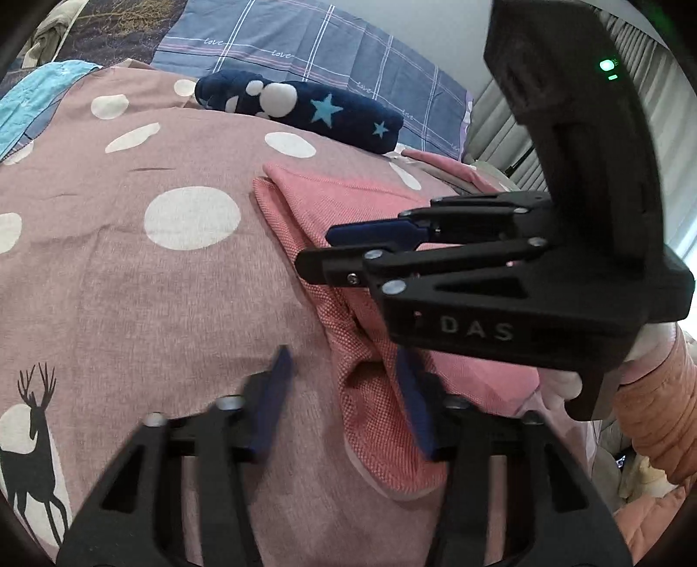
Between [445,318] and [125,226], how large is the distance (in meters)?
0.176

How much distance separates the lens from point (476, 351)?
0.214 ft

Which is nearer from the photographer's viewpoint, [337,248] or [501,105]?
[337,248]

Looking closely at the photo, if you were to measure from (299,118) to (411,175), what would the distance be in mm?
212

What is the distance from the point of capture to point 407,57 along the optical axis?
87.7 cm

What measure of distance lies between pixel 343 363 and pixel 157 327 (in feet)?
0.291

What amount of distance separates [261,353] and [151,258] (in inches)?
3.19

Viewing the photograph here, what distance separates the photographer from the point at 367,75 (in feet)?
2.736

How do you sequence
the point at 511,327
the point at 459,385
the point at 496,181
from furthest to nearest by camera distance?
the point at 496,181
the point at 459,385
the point at 511,327

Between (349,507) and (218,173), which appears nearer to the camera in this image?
(349,507)

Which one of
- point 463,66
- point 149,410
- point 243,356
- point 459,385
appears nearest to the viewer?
point 149,410

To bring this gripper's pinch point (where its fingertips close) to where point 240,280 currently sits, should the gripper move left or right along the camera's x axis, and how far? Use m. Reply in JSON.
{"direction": "left", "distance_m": 0.056}

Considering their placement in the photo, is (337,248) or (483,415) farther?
(337,248)

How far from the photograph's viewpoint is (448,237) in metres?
0.130

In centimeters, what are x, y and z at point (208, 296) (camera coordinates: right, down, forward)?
(-6.8, 0.7, 12.2)

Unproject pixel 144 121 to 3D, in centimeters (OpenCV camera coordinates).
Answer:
(-25.6, -20.6, 22.1)

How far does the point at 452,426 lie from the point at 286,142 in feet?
1.069

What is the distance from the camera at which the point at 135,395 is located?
0.077m

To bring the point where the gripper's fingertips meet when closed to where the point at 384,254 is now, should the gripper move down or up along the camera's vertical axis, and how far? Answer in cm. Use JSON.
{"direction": "up", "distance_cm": 4.5}

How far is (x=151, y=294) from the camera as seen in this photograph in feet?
0.351

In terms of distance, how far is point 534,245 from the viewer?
7.0 cm

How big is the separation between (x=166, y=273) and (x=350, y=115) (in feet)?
1.215

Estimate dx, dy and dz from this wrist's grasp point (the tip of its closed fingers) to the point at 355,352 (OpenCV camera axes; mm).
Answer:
(5, -3, -9)

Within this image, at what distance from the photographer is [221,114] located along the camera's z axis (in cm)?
28.8

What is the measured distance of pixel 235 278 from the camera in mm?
136

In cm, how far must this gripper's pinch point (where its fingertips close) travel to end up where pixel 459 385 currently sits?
7.5

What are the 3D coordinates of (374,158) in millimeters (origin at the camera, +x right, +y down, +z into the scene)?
(48, -194, 386)
